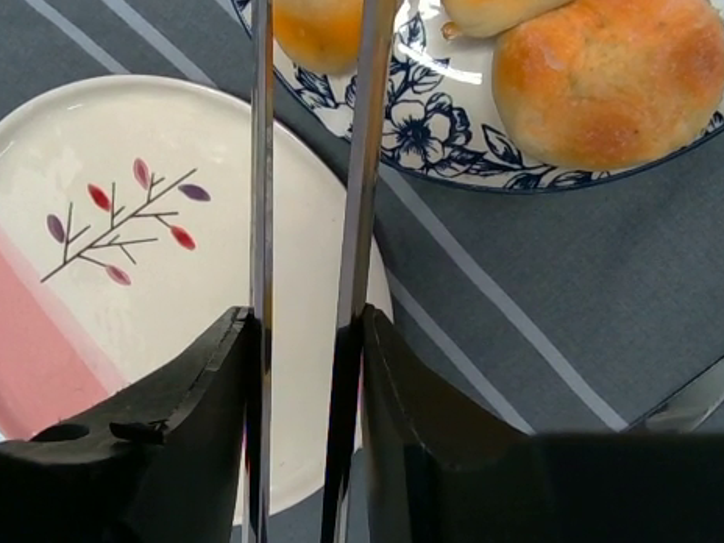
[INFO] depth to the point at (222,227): 25 centimeters
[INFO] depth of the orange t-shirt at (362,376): no orange t-shirt in this image
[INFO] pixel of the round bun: (613,66)
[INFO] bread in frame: yes
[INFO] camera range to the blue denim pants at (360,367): no blue denim pants in view
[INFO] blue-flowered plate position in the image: (457,145)
